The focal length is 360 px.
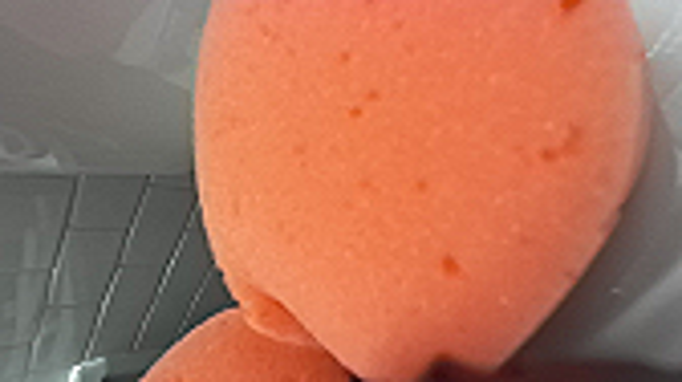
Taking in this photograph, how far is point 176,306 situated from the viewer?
703 millimetres

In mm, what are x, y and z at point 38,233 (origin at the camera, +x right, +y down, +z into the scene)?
(-393, 53, 472)

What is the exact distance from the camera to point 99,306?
60.4 cm

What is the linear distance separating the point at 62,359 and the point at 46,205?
0.34 metres

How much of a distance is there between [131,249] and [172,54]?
431mm

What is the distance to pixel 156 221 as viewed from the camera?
1.849 feet

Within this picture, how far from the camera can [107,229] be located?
1.730ft

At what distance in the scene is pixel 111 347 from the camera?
669 mm

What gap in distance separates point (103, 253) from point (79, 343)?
0.21 metres

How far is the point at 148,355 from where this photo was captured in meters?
0.72

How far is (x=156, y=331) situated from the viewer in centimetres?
72.2

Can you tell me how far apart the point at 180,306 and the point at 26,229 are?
318 mm

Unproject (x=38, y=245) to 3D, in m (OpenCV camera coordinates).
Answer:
(-0.402, 0.071, 0.483)

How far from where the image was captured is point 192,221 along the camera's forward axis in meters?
0.60

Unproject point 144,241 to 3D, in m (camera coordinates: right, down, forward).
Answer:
(-0.305, 0.078, 0.575)

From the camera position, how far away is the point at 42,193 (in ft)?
1.46

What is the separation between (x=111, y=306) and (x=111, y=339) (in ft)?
0.30
